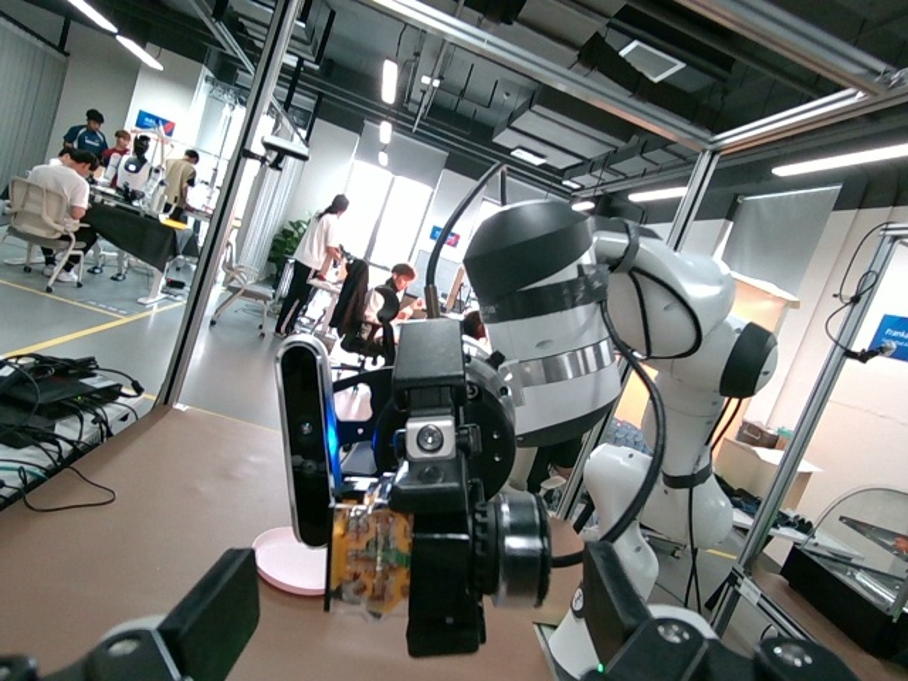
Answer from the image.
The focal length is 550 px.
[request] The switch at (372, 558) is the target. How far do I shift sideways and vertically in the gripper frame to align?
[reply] Left: 25 mm, down: 28 mm.
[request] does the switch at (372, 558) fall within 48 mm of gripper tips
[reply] Nope.
